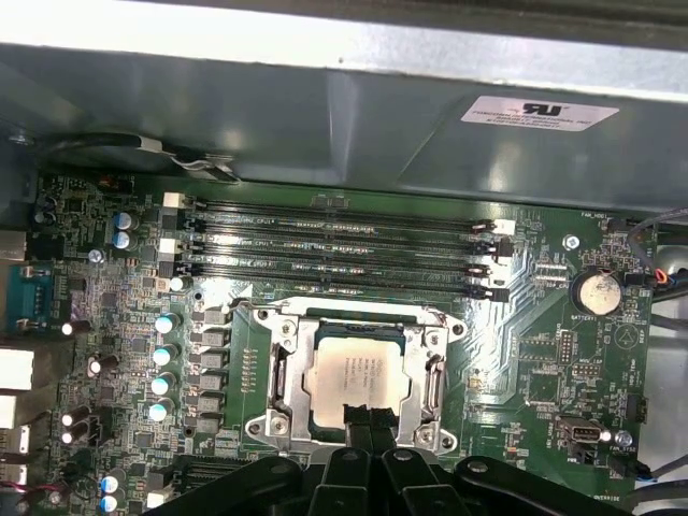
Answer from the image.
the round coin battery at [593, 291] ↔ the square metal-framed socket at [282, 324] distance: 0.15m.
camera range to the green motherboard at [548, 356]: 0.21m.
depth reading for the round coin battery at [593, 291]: 0.20m.
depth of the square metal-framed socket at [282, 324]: 0.20m.
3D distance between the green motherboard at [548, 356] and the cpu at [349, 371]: 0.10m.
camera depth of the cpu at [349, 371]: 0.20m.
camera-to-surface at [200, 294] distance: 0.21m.
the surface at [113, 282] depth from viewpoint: 0.21m.
